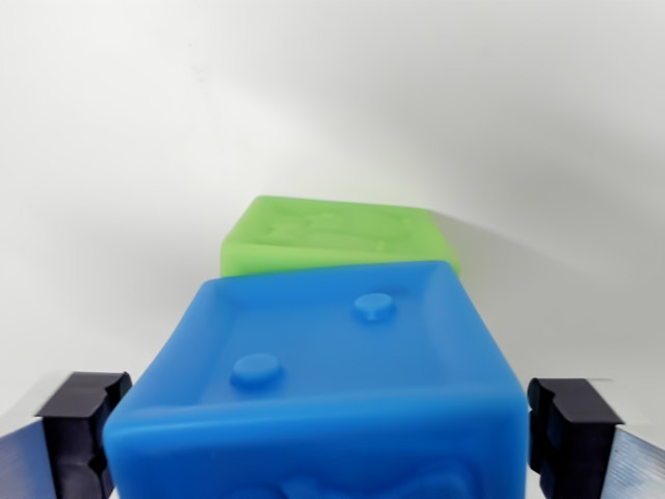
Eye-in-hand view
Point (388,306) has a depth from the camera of 95mm.
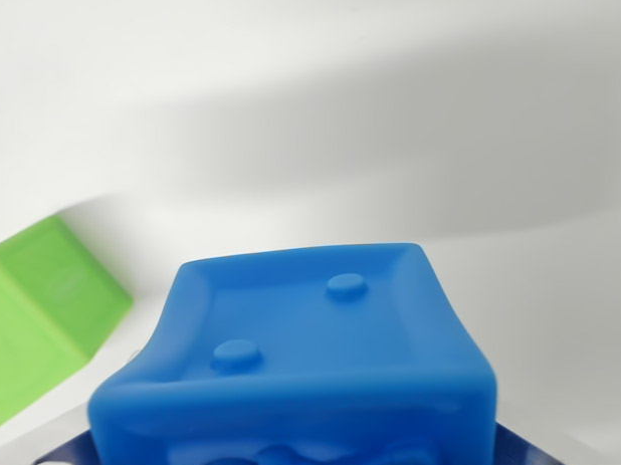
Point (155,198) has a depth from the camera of 227mm.
